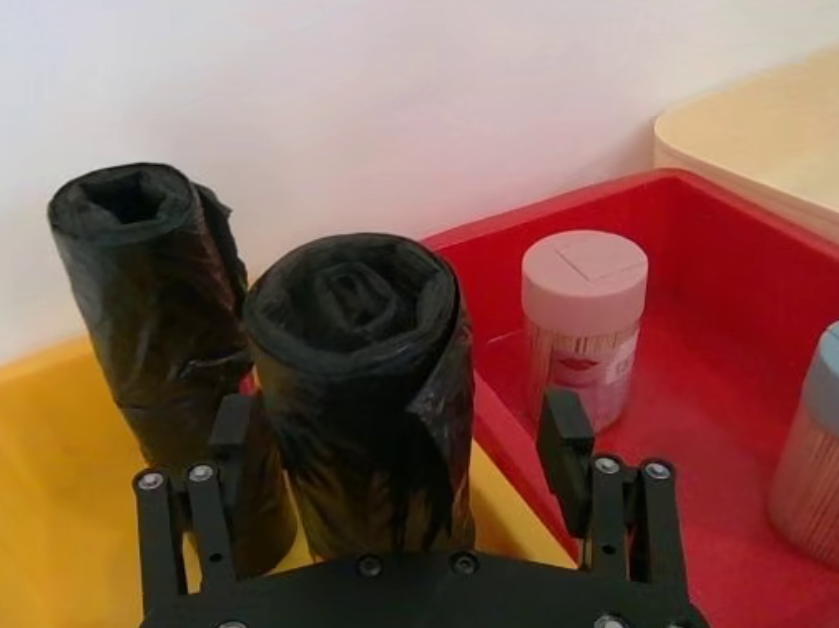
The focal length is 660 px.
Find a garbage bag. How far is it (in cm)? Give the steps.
Pixel: (358, 326)
Edge pixels: (264, 402), (473, 385)
Apparent size = sqrt((473 - 264)**2 + (402 - 385)**2) = 210 px
Physical size ~ 3.9 cm
Distance from the camera = focal length * physical size / apparent size = 660 * 3.9 / 210 = 12.3 cm
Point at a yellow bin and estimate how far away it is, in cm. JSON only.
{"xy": [29, 600], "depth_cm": 25.1}
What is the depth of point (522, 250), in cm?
34.4
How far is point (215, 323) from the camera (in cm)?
19.7
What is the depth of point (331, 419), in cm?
11.5
